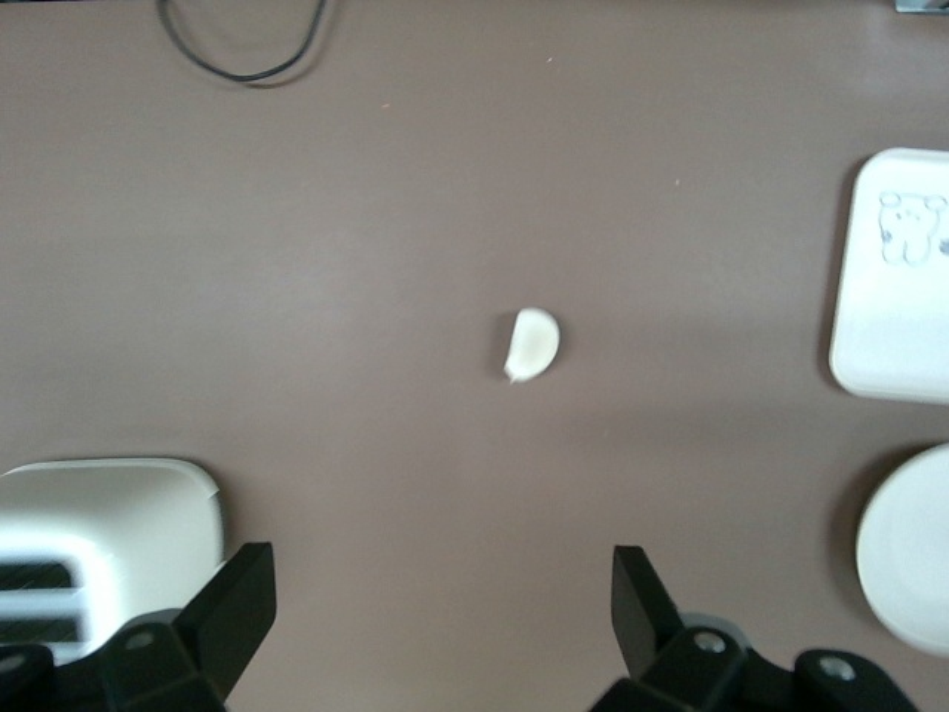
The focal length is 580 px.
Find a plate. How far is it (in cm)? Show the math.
Pixel: (914, 549)
Endpoints: (902, 465), (902, 640)
Apparent span = 640 − 465 = 175 px
Physical span ≈ 17.0 cm
Distance from the camera = focal length × physical span / apparent span = 580 × 17.0 / 175 = 56.3 cm
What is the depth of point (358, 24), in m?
0.523
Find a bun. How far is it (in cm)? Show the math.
Pixel: (531, 343)
Endpoints: (525, 380), (542, 311)
Apparent span = √((542 − 525)² + (380 − 311)²) = 71 px
Physical span ≈ 6.6 cm
Distance from the camera = focal length × physical span / apparent span = 580 × 6.6 / 71 = 53.9 cm
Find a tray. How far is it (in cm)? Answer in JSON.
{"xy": [899, 273], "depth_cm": 52.6}
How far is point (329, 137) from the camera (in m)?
0.532
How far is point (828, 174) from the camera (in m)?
0.524
